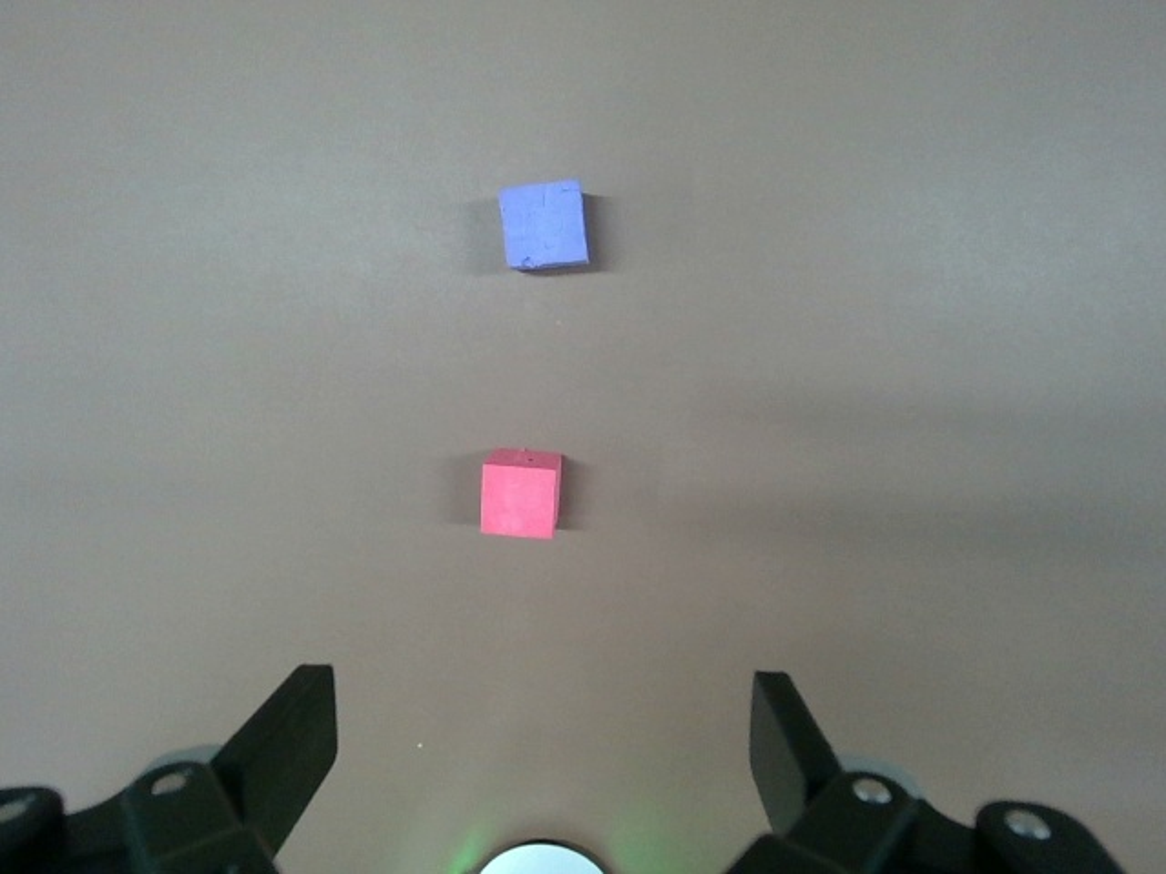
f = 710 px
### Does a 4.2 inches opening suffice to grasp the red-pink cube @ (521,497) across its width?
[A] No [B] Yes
[B]

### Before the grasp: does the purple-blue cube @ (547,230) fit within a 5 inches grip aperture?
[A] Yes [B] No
[A]

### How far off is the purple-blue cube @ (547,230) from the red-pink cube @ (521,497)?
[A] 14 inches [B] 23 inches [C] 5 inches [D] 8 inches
[D]

